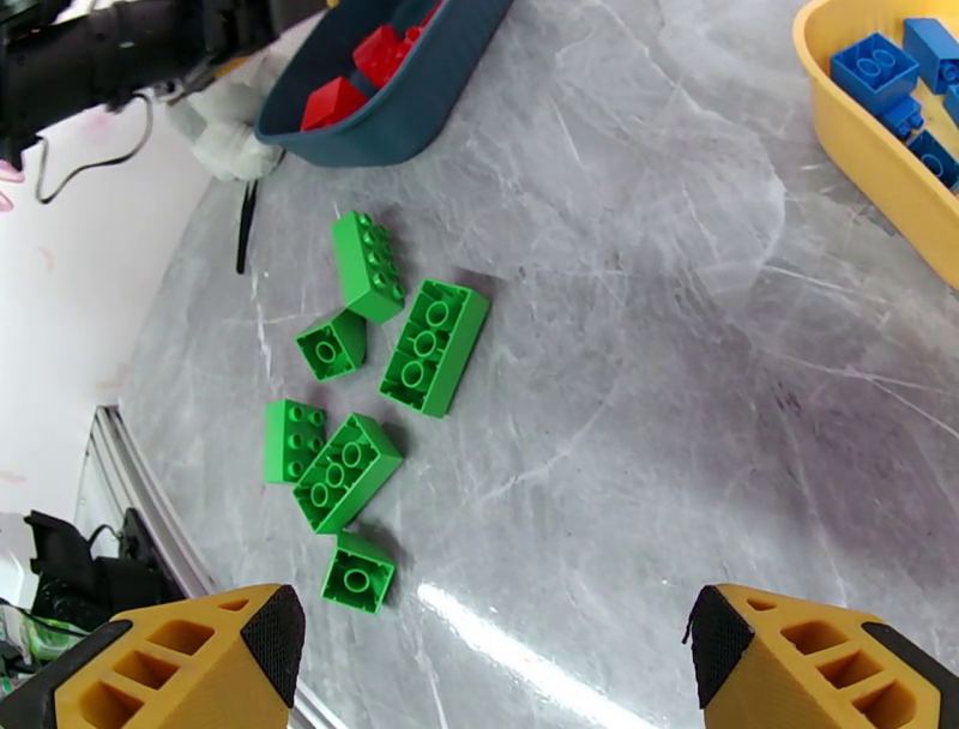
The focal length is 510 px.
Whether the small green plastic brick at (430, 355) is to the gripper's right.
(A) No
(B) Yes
(A)
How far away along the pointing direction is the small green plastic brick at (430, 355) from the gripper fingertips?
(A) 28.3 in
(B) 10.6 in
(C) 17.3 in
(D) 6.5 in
(D)
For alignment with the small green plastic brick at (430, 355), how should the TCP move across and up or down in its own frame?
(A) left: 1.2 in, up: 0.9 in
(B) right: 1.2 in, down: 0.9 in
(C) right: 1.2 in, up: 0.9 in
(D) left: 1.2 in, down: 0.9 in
(D)
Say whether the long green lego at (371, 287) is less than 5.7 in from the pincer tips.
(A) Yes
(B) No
(B)
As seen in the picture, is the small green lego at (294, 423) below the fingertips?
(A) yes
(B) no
(B)
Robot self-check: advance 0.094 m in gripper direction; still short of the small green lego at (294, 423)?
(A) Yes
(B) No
(A)
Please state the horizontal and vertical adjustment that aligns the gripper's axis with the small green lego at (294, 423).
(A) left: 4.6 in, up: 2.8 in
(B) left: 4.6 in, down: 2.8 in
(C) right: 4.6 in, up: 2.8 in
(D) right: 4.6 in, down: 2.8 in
(B)
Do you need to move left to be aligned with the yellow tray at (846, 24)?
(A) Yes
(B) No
(B)
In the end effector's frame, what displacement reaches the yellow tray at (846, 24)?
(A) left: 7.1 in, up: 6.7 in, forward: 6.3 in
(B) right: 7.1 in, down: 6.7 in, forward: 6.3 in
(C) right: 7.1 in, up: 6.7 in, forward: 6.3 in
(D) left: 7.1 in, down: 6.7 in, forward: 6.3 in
(C)
